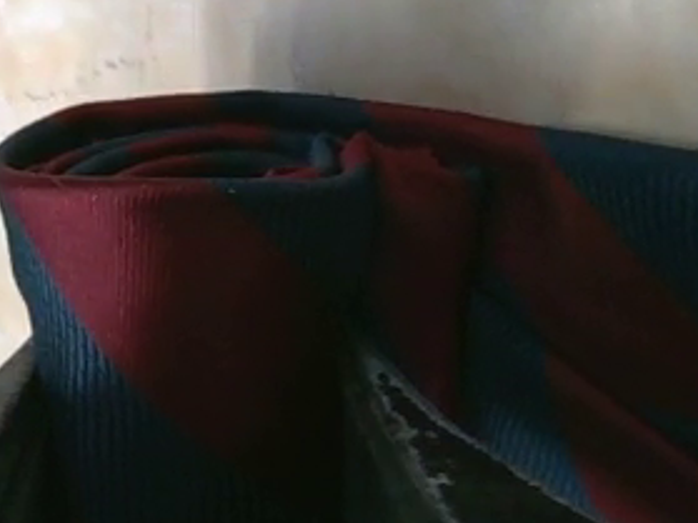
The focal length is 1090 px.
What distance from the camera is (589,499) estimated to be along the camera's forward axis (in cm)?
13.9

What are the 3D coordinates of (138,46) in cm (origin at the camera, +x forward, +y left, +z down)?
(19.6, 3.9, -4.0)

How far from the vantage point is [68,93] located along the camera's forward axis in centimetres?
21.8

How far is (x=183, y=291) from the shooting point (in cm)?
11.2

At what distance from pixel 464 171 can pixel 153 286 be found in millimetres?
46

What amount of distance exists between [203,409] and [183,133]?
45 millimetres

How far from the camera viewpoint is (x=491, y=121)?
0.140 metres

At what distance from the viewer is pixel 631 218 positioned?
127 millimetres

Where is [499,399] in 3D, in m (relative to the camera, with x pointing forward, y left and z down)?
(0.145, -0.019, 0.018)

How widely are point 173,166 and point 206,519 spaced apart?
0.144ft

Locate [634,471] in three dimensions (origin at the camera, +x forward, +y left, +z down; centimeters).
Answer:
(13.3, -3.3, 2.4)

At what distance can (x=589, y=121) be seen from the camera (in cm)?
13.3

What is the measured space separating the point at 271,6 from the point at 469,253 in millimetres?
54

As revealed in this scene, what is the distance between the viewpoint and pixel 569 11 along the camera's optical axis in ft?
0.427

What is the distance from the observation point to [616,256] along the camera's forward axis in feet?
0.424

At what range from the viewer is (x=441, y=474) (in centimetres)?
9.7

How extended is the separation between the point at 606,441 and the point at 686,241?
0.090 feet
